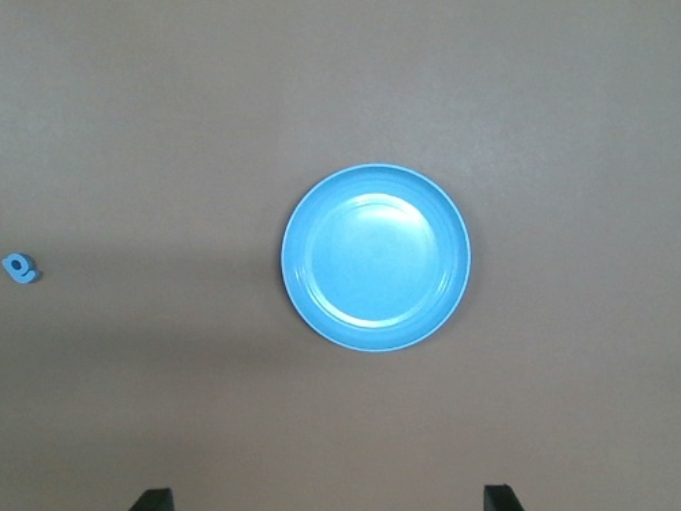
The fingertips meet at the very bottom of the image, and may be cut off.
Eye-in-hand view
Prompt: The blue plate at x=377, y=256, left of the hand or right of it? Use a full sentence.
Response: Relative to the gripper, the blue plate at x=377, y=256 is on the right.

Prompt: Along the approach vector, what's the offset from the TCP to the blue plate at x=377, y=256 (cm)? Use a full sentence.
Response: Looking down the gripper's axis, the fingertips are behind the blue plate at x=377, y=256 by 41.5cm.

